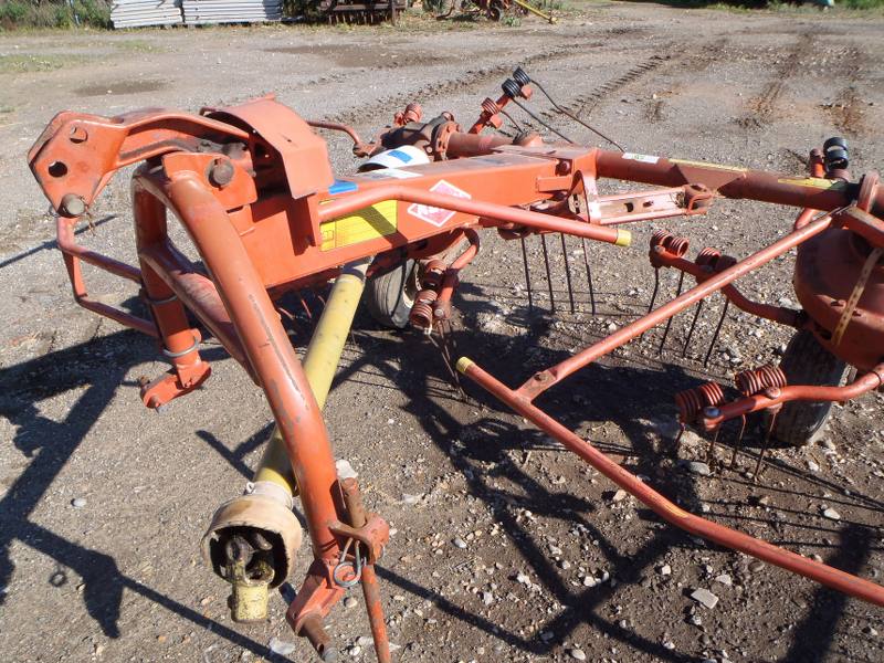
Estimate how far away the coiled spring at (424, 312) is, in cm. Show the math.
Endpoints: (428, 289), (422, 331)
True size: about 12.4 cm
Size in pixels = sqrt((428 - 422)^2 + (331 - 289)^2) = 42 px
Focal length: about 710 px
Depth = focal length * true size / size in pixels = 710 * 12.4 / 42 = 209.6 cm
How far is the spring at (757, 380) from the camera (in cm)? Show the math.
Endpoints: (736, 387), (784, 373)
True size: about 12.5 cm
Size in pixels = sqrt((784 - 736)^2 + (387 - 373)^2) = 50 px
Depth = focal length * true size / size in pixels = 710 * 12.5 / 50 = 177.5 cm
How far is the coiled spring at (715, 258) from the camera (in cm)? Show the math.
Endpoints: (699, 252), (733, 265)
True size: about 10.4 cm
Size in pixels = sqrt((733 - 699)^2 + (265 - 252)^2) = 36 px
Depth = focal length * true size / size in pixels = 710 * 10.4 / 36 = 205.1 cm
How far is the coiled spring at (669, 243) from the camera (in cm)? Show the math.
Endpoints: (651, 237), (688, 250)
True size: about 11.4 cm
Size in pixels = sqrt((688 - 651)^2 + (250 - 237)^2) = 39 px
Depth = focal length * true size / size in pixels = 710 * 11.4 / 39 = 207.5 cm
